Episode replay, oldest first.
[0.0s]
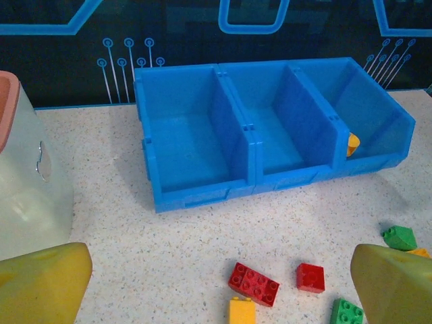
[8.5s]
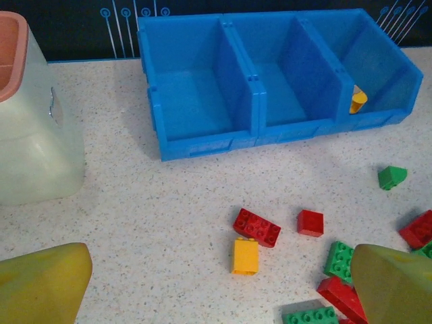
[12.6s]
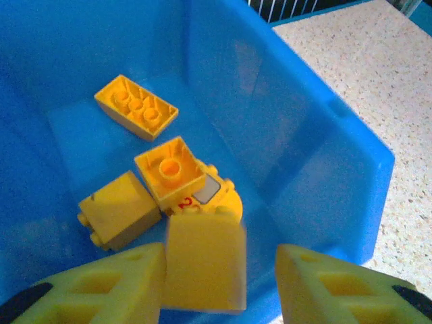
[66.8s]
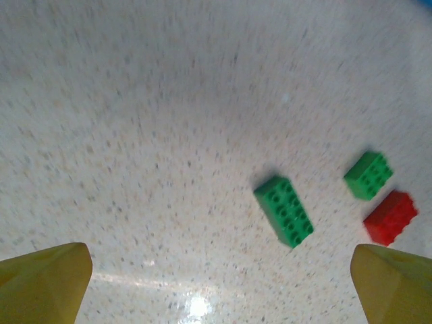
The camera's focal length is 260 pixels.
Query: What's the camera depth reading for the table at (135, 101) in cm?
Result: 20.9 centimeters or so.
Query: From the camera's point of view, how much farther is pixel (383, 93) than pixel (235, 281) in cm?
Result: Depth difference is 6.0 centimeters.
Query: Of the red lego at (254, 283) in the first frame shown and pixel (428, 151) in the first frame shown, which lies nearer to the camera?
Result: I'd say the red lego at (254, 283) in the first frame shown.
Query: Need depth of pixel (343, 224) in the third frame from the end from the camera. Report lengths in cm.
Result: It's about 40.9 centimeters away.
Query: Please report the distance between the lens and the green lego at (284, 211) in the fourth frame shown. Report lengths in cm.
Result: The camera is 24.1 centimeters from the green lego at (284, 211) in the fourth frame shown.
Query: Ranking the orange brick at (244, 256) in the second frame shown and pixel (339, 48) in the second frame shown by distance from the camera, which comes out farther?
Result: Pixel (339, 48) in the second frame shown is more distant.
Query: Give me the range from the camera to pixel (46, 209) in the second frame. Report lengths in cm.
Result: About 37.2 centimeters from the camera.
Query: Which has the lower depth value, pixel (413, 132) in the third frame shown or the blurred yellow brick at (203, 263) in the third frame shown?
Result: The blurred yellow brick at (203, 263) in the third frame shown is in front.
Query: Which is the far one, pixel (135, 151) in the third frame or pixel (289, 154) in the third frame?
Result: Pixel (135, 151) in the third frame, I'd say.
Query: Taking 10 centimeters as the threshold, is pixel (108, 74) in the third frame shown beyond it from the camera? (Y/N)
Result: Y
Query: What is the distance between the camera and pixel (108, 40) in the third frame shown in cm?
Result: Looks like 20.7 centimeters.
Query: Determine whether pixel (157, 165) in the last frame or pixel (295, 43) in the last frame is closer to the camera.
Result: Pixel (157, 165) in the last frame, by the look of it.
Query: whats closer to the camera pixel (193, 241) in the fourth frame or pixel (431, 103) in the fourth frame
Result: It's pixel (193, 241) in the fourth frame.
